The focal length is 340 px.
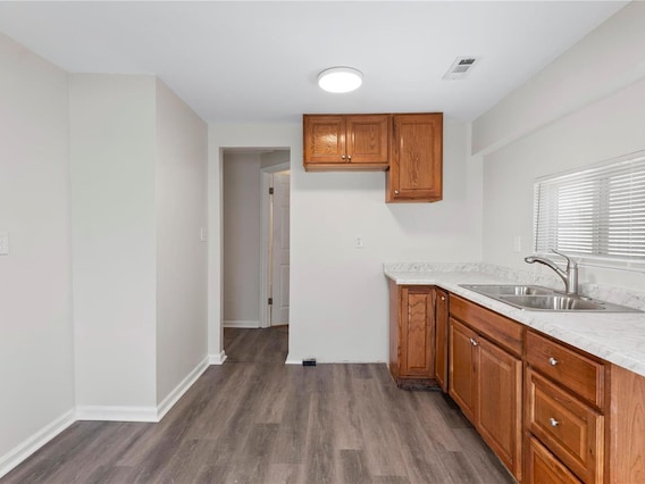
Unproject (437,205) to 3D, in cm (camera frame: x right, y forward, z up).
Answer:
(114, 336, 36)

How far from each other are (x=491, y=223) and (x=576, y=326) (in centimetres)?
204

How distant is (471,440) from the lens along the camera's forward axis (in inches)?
82.8

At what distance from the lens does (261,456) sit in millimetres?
1961

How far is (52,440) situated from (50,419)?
12 cm

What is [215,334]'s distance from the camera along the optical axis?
11.2 ft

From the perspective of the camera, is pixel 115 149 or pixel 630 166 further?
pixel 115 149

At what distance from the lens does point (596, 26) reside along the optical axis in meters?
1.74

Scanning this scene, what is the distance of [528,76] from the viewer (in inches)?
91.3

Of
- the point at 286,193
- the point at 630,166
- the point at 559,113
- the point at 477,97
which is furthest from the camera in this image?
the point at 286,193

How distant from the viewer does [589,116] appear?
6.50 feet

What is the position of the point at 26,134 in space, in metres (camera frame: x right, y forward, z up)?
(-1.71, 2.00, 0.62)

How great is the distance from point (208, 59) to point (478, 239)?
2.80 m

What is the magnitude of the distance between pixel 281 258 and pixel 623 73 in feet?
12.6

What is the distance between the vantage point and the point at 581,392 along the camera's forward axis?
120 centimetres

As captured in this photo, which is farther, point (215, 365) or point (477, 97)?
point (215, 365)

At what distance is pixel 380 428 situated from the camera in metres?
2.23

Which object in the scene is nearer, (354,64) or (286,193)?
(354,64)

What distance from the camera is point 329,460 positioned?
6.30ft

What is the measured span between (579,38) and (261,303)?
4104mm

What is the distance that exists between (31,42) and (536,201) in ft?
11.2

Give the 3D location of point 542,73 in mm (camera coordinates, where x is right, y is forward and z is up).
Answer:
(1430, 2212, 1097)

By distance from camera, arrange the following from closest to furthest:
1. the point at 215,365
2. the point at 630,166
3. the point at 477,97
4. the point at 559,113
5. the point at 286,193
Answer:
1. the point at 630,166
2. the point at 559,113
3. the point at 477,97
4. the point at 215,365
5. the point at 286,193
